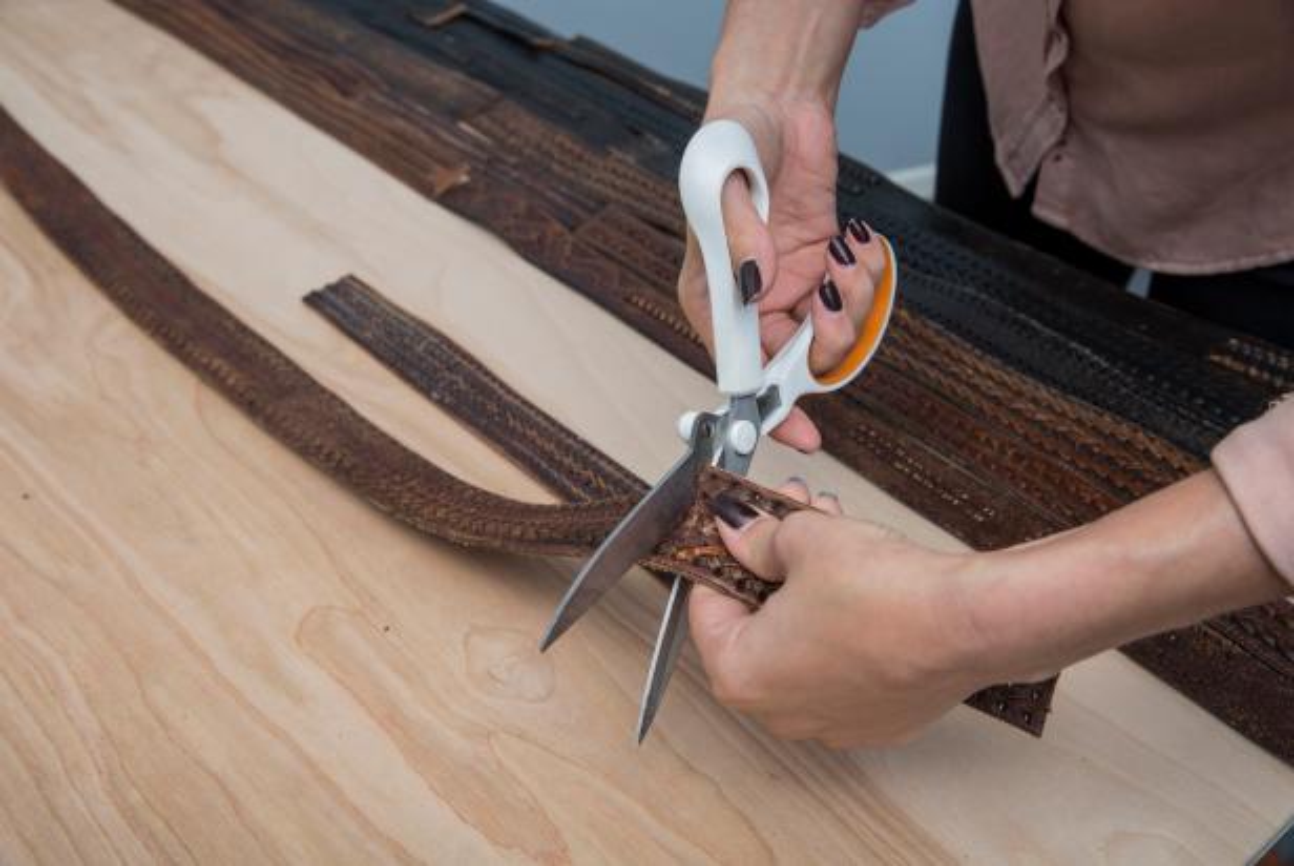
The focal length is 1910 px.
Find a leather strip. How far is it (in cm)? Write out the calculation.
Location: (582, 459)
Endpoints: (311, 295), (1036, 730)
Size in pixels = sqrt((1036 - 311)^2 + (730 - 295)^2) = 845 px
Actual size: about 35.9 cm
Distance = focal length * actual size / size in pixels = 1910 * 35.9 / 845 = 81.1 cm
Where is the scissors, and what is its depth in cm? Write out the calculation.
Location: (734, 381)
Endpoints: (637, 734), (746, 133)
Size in pixels = sqrt((746 - 637)^2 + (734 - 133)^2) = 611 px
Actual size: about 22.2 cm
Distance = focal length * actual size / size in pixels = 1910 * 22.2 / 611 = 69.4 cm
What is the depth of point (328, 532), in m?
0.762
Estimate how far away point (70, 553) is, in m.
0.741
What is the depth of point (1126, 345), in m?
0.838
